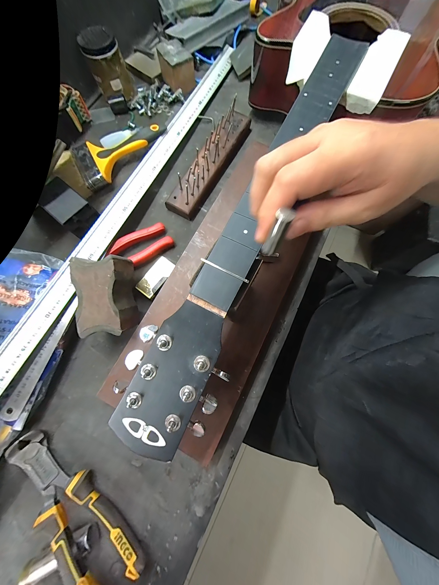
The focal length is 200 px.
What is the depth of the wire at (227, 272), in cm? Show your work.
Edges: (200, 259), (249, 282)
Real size ≈ 5.4 cm
Size in pixels = √((249 - 200)² + (282 - 259)²) = 54 px
Depth = focal length · real size / size in pixels = 200 · 5.4 / 54 = 20.0 cm
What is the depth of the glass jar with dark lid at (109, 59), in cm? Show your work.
Edges: (90, 26), (127, 102)
Real size ≈ 17.4 cm
Size in pixels = √((127 - 90)² + (102 - 26)²) = 85 px
Depth = focal length · real size / size in pixels = 200 · 17.4 / 85 = 40.9 cm
